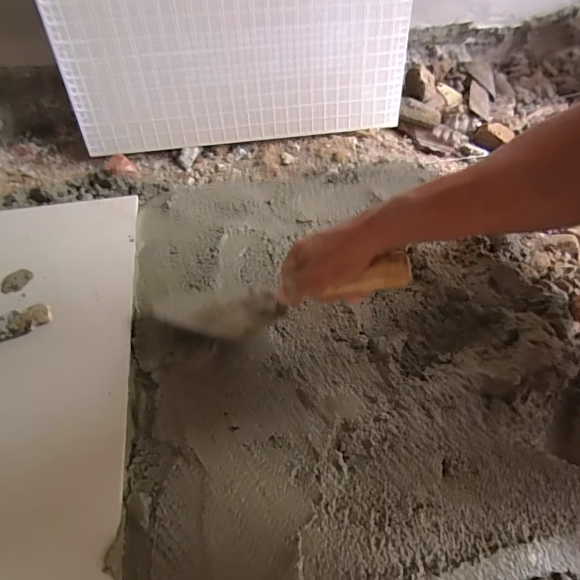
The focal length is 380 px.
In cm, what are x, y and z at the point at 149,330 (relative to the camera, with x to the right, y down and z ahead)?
(-17.8, 5.1, 47.7)

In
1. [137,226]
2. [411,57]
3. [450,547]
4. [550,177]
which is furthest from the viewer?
[411,57]

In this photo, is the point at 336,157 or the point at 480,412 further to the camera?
the point at 336,157

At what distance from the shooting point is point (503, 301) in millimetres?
493

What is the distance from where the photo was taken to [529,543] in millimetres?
357

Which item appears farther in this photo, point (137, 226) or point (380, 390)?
point (137, 226)

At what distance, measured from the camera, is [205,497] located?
1.229 feet

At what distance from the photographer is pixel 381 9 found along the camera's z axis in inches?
25.85

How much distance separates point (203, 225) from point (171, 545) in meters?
0.41

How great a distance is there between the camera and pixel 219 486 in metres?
0.38

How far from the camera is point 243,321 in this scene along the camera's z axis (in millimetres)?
425

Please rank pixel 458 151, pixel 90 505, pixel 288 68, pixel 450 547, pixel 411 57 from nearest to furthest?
pixel 450 547 → pixel 90 505 → pixel 288 68 → pixel 458 151 → pixel 411 57

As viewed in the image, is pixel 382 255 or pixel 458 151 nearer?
pixel 382 255

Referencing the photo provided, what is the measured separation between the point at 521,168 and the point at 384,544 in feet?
1.13

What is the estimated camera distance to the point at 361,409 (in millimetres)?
415

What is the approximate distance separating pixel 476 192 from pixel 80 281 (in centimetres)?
48.7

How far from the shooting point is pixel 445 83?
0.88 m

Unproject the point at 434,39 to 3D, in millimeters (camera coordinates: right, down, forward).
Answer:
(313, -545, 847)

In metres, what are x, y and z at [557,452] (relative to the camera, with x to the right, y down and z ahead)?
(0.280, 0.170, 0.403)

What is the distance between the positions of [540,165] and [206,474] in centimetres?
40.0

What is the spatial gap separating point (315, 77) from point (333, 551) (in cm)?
72.2

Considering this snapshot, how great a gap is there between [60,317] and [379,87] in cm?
66.9

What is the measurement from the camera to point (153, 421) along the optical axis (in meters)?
0.42
